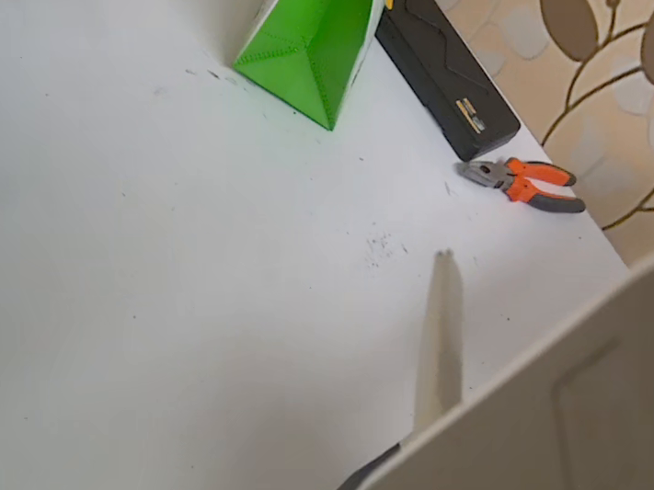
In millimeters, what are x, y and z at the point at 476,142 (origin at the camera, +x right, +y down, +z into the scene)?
(153, -94, 619)

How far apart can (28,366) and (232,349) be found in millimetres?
118

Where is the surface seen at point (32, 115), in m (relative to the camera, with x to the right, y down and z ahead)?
(-0.192, -0.077, 0.472)

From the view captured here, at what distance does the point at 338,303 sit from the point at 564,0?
457mm

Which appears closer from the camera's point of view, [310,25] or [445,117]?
[310,25]

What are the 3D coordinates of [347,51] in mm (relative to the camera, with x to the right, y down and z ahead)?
(22, -142, 524)

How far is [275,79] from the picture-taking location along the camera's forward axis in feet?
1.829

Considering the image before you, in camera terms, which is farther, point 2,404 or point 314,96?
point 314,96

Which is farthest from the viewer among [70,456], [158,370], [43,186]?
[43,186]

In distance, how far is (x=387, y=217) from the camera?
55.1 cm

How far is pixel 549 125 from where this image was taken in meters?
0.765

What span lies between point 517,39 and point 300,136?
360 millimetres

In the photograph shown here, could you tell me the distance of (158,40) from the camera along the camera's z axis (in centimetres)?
54.9

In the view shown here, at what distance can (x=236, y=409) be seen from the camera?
0.415 metres

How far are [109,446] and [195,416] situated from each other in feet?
0.168

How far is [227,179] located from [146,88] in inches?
3.45

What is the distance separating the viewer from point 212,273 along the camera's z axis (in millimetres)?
460

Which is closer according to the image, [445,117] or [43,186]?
[43,186]

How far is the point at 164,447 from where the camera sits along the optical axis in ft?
1.271

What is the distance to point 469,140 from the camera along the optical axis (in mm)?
620

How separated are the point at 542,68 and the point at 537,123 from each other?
61 millimetres

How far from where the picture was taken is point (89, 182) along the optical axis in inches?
18.18

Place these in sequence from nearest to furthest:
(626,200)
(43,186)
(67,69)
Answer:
(43,186)
(67,69)
(626,200)
